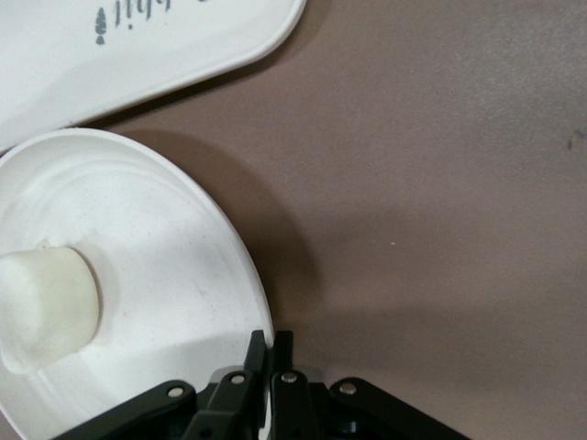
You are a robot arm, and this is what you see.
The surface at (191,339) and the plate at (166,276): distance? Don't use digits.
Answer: thirty-five millimetres
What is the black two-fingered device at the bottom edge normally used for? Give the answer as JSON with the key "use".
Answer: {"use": "gripping and picking up objects"}
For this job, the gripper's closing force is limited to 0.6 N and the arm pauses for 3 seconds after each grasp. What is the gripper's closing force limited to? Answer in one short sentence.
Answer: The closing force is limited to 0.6 N.
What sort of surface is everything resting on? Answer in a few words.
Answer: A plain brownish tabletop
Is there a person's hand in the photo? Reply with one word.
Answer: No
